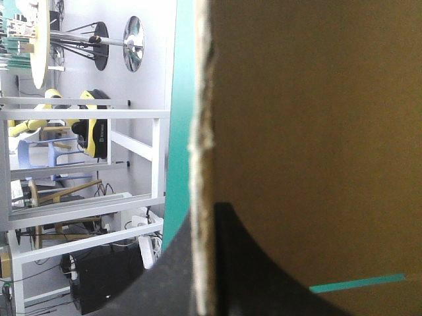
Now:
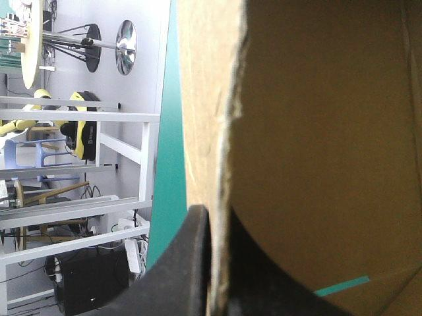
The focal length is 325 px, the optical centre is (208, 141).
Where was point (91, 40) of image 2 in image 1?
[99, 38]
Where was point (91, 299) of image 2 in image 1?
[107, 296]
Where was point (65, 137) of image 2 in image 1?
[77, 136]
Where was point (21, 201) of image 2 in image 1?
[36, 200]
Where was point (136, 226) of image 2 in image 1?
[149, 223]
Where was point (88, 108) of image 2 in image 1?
[98, 107]
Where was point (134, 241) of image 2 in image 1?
[147, 238]
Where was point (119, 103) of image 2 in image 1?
[129, 100]
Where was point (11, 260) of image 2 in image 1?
[27, 259]
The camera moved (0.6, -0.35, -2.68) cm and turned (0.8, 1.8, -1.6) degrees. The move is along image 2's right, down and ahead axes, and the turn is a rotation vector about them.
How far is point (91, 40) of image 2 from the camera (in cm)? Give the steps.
In image 1: (99, 38)
Lens distortion: small
Without the rotation = (99, 38) rotated by (-0.8, -1.8, 1.6) degrees = (91, 39)
Disparity in y = 39 - 40 = -1 px, too small to triangulate
Estimated depth ~ 304.0 cm
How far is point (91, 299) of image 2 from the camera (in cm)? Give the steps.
In image 1: (107, 296)
Lens distortion: small
Without the rotation = (107, 296) rotated by (-0.8, -1.8, 1.6) degrees = (91, 300)
Disparity in y = 300 - 299 = 1 px, too small to triangulate
Estimated depth ~ 241.2 cm
